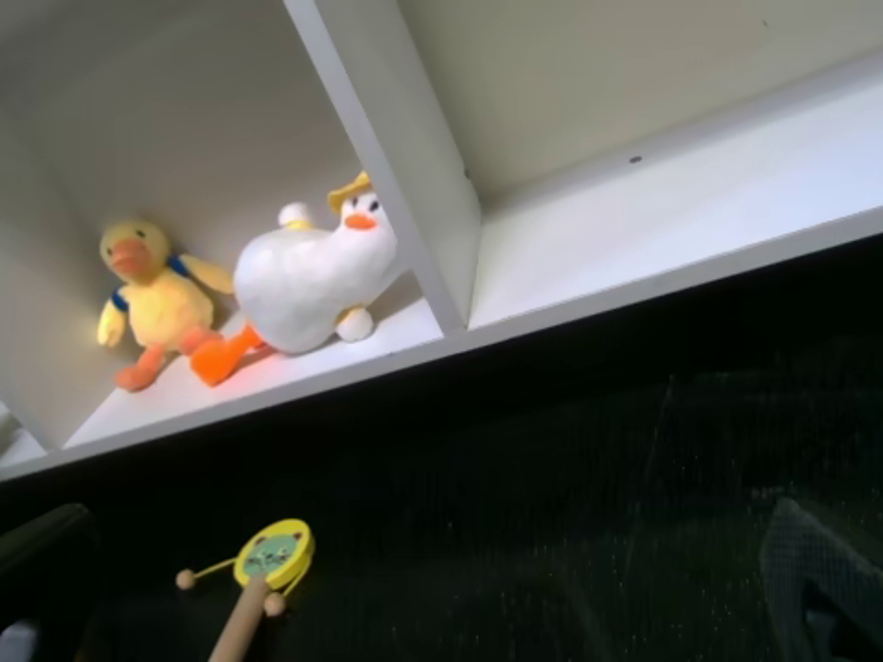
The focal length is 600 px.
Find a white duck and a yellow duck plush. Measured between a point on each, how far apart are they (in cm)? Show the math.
White duck: pixel (309, 273), depth ≈ 34.7 cm
Yellow duck plush: pixel (159, 302), depth ≈ 46.7 cm
Difference in the image plane ≈ 13.3 cm
Depth difference = 46.7 - 34.7 = 12.0 cm
Distance = √(difference in the image plane² + depth difference²) = √(13.3² + 12.0²) = 17.9 cm
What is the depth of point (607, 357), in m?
0.39
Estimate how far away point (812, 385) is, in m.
0.30
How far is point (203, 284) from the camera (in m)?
0.50
